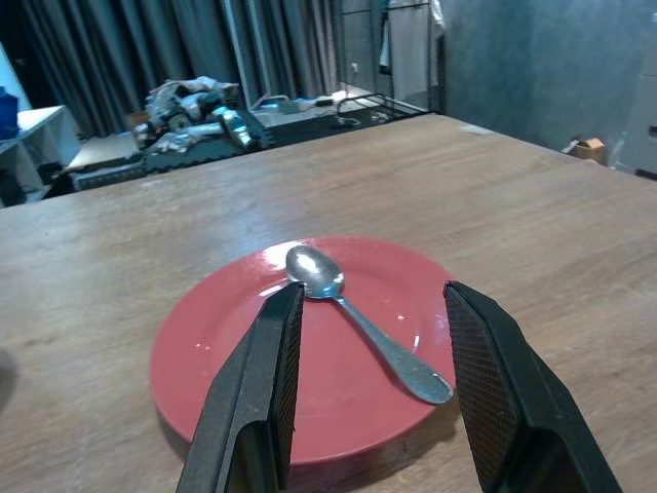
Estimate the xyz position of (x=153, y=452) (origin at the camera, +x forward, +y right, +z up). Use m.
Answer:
(0.208, -0.087, -0.106)

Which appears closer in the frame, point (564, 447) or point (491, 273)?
point (564, 447)

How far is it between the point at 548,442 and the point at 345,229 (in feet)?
1.102

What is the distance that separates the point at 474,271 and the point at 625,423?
0.445 feet

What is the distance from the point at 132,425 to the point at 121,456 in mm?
18

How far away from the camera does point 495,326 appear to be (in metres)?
0.083

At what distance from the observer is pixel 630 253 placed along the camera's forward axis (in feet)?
1.019

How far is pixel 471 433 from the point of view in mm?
86

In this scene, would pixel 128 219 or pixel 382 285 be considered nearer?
pixel 382 285

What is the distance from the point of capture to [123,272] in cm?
38.0

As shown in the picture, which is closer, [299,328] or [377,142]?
[299,328]

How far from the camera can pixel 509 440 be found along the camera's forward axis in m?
0.069

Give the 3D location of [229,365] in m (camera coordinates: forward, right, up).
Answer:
(0.077, -0.018, -0.023)

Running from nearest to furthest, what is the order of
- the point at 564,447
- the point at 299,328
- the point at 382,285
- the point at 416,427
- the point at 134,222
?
the point at 564,447 < the point at 299,328 < the point at 416,427 < the point at 382,285 < the point at 134,222

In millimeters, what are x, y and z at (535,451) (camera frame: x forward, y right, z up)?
(66, 33, -33)

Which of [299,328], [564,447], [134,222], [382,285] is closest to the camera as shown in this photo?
[564,447]

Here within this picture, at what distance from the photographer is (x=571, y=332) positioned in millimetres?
243

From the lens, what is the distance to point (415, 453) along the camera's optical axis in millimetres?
189

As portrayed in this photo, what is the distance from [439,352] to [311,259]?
0.380 ft

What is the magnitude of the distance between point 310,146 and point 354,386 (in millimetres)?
510

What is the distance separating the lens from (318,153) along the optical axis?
2.064 ft

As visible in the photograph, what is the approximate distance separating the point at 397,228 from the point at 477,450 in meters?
0.312

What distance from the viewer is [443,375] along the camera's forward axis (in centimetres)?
21.3
